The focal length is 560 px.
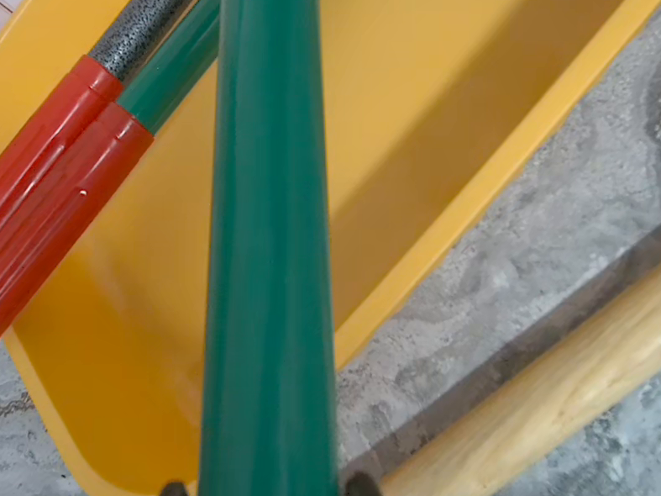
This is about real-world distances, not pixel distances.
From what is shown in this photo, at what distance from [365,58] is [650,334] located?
0.514 ft

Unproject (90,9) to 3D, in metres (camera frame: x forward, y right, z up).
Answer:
(0.281, -0.130, 0.120)

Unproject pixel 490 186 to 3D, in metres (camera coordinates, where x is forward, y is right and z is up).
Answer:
(0.172, 0.046, 0.018)

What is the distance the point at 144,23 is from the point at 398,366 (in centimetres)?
17.4

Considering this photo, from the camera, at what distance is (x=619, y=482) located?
0.691ft

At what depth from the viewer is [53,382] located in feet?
0.731

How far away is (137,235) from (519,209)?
0.190 m

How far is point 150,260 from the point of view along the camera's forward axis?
29.2 cm

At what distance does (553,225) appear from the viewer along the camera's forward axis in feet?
0.760

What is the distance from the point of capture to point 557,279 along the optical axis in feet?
0.748

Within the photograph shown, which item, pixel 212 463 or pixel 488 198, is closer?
pixel 212 463

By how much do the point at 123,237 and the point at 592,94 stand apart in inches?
9.21

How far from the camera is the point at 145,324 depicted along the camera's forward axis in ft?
0.931

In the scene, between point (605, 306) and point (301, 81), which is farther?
point (605, 306)

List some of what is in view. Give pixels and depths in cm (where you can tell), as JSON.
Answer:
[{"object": "storage box", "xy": [477, 33], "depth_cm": 25.1}, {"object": "small hoe", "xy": [264, 190]}]

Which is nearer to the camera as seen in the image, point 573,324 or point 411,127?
point 573,324

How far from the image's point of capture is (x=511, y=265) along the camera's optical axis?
234 millimetres

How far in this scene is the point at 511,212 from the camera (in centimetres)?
23.7
